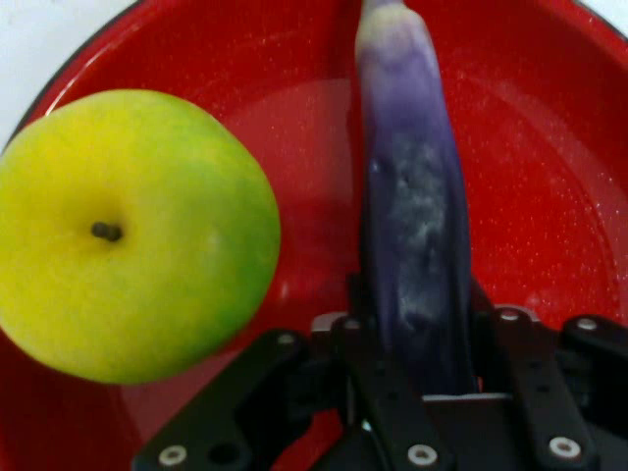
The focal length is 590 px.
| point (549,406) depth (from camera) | 10.6 cm. |
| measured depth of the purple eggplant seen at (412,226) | 15.7 cm. |
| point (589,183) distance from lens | 19.4 cm. |
